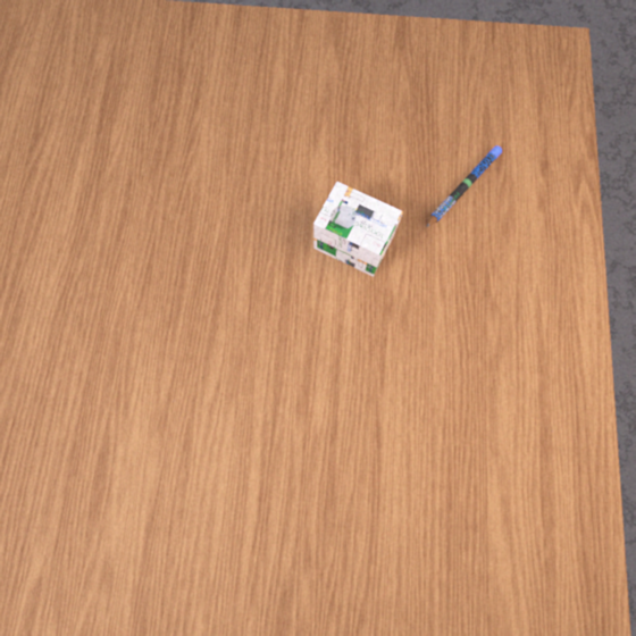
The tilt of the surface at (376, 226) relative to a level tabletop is 0 degrees.
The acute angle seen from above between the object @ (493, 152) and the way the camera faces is 42 degrees.
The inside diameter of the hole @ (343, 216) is 2.5 cm.
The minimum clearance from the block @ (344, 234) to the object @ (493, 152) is 3.8 cm.
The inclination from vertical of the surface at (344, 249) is 0 degrees.
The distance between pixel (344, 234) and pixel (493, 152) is 21.7 cm.
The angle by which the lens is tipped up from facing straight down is 13 degrees.
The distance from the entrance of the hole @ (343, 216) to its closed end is 1.3 cm.
